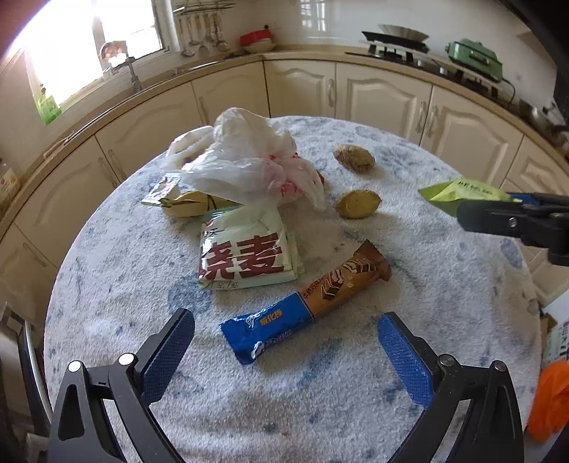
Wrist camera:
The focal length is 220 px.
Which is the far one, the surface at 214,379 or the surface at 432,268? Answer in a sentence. Between the surface at 432,268 and the surface at 214,379, the one that lies farther from the camera is the surface at 432,268.
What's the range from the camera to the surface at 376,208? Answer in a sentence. The z-distance from the camera to the surface at 376,208 is 21.3 cm.
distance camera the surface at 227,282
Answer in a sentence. Along the camera's viewing axis, the surface at 227,282 is 18.1 cm out.
